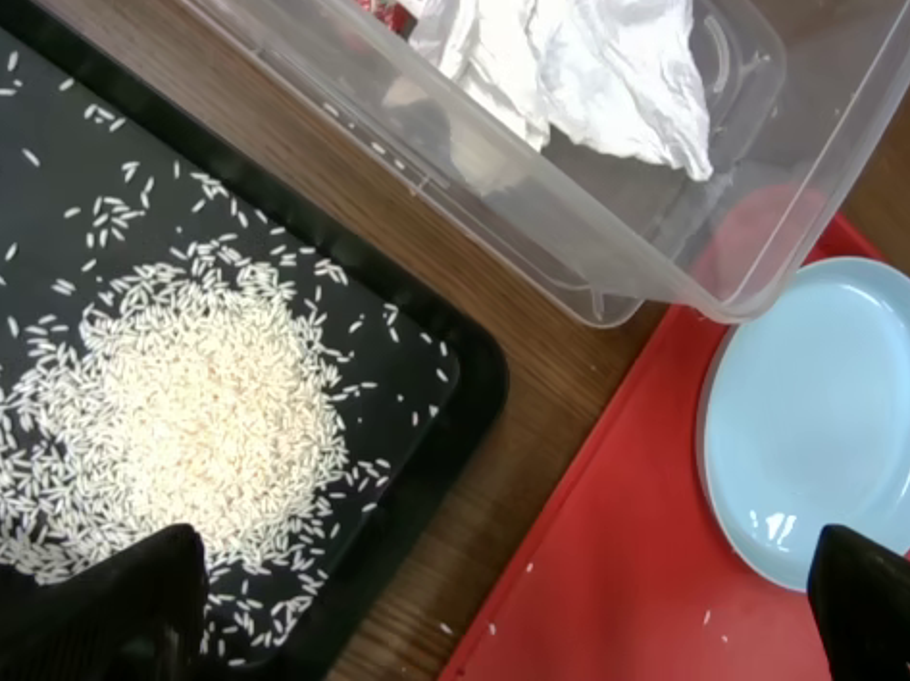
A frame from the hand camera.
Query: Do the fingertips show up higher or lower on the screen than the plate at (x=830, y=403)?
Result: In the picture, the fingertips appear lower than the plate at (x=830, y=403).
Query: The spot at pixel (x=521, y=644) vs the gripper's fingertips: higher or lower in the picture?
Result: The spot at pixel (x=521, y=644) is lower in the picture.
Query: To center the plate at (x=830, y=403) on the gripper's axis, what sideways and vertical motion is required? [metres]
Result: You'd move 0.183 metres right and 0.120 metres down.
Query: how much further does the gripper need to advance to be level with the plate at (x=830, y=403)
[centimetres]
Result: 23.5 centimetres more.
